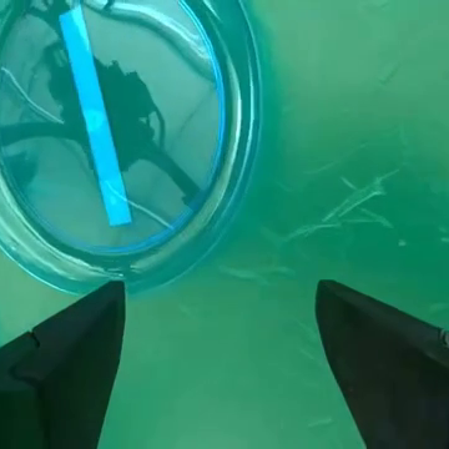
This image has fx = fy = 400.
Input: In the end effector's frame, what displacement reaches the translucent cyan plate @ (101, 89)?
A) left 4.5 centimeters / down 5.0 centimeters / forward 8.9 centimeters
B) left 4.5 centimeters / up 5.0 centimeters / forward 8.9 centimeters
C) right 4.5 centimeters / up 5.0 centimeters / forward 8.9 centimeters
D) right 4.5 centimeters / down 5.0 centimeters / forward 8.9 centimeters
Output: B
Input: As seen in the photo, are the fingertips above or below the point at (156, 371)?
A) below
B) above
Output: B
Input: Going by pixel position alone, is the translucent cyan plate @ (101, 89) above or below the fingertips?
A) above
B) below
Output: A
